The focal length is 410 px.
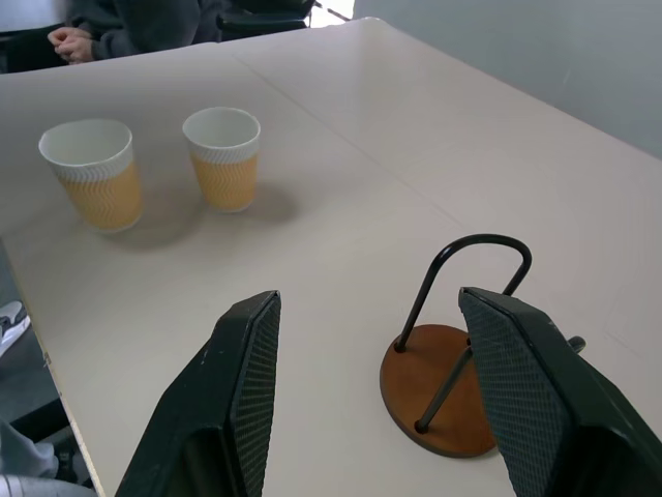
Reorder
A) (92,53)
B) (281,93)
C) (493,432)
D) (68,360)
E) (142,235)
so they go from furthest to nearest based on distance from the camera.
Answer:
(92,53) > (281,93) > (142,235) > (68,360) > (493,432)

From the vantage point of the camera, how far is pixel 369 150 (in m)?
0.520

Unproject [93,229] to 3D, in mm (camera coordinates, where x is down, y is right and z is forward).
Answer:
(-19, -220, 381)

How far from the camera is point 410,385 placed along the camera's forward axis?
0.303m

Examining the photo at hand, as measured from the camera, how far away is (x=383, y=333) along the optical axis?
337mm

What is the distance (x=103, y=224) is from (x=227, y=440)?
0.372 m

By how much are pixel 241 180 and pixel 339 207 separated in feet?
0.356

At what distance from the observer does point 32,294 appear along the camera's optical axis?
13.04 inches

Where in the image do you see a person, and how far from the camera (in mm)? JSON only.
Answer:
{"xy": [133, 26], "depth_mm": 887}

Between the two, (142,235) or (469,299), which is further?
(142,235)

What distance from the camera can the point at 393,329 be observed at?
340mm

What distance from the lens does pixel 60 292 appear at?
0.334 m

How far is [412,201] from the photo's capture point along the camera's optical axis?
1.510 feet

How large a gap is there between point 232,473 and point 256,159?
0.357m

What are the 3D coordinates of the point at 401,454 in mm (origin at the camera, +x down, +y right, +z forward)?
(139, 51, 275)

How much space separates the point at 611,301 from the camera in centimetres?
39.4

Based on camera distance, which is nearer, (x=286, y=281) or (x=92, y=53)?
(x=286, y=281)

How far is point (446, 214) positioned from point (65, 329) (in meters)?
0.376
